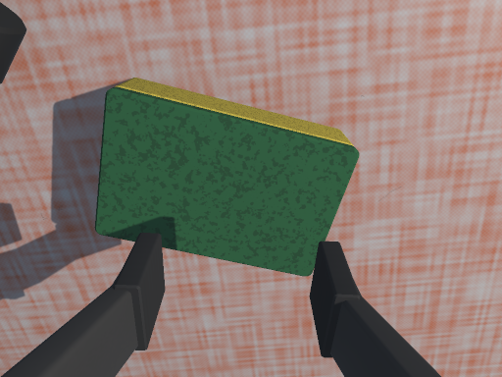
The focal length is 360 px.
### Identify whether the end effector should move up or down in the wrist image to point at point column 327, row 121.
up

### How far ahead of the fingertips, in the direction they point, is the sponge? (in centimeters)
5.2

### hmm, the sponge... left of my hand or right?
left

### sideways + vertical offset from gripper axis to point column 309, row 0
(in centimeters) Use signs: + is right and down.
(+3.0, -7.7)

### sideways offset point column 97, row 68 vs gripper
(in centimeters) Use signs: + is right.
-7.0

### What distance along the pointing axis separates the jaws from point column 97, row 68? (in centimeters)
8.8

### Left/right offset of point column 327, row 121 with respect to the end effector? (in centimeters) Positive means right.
+4.3

